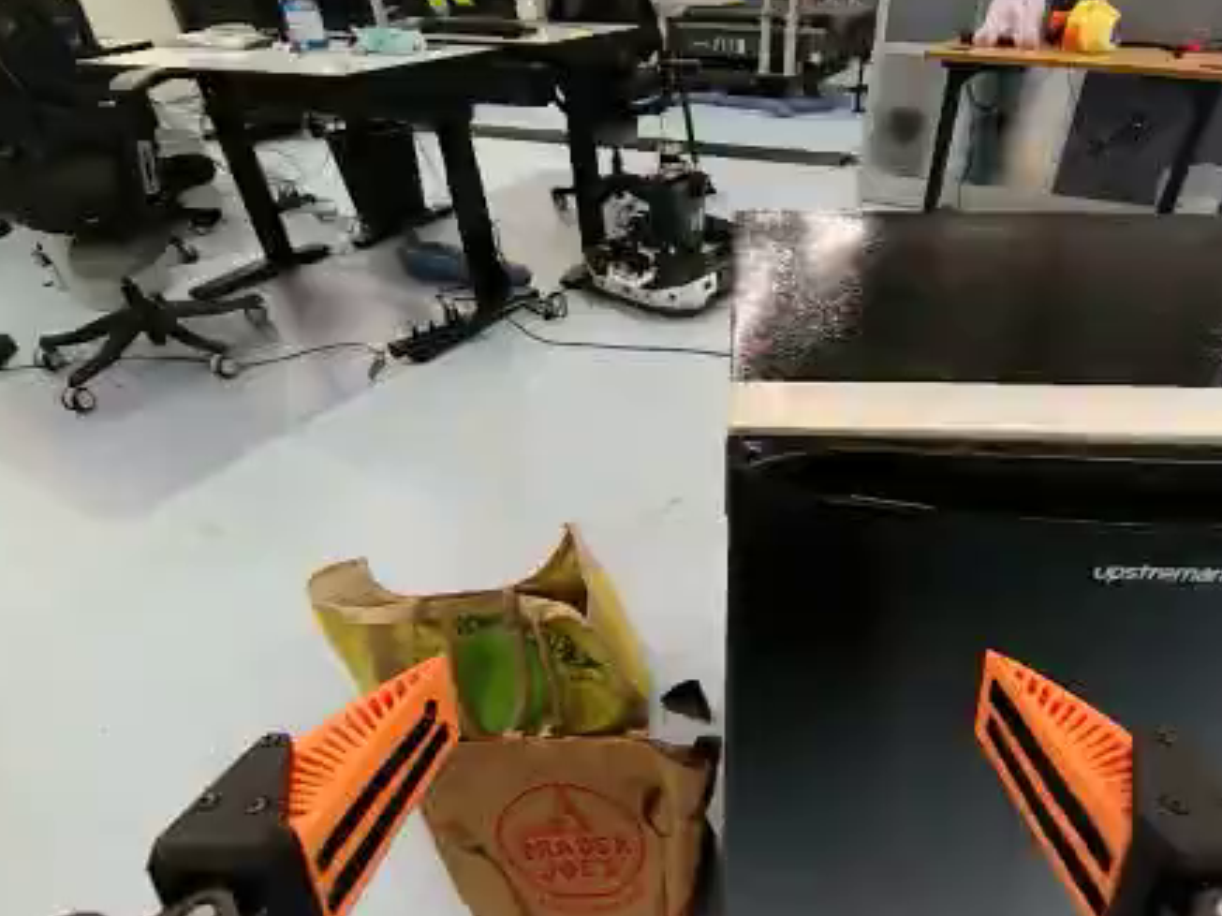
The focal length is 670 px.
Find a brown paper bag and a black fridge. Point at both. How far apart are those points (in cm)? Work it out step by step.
Brown paper bag: pixel (566, 838), depth ≈ 76.8 cm
Black fridge: pixel (1111, 450), depth ≈ 33.0 cm
Gap across the image ≈ 53.7 cm
Depth gap = 76.8 − 33.0 = 43.8 cm
Total distance = √(gap across the image² + depth gap²) = √(53.7² + 43.8²) = 69.3 cm
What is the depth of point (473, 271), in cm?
207.9
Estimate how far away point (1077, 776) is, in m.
0.13
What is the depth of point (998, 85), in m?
2.67
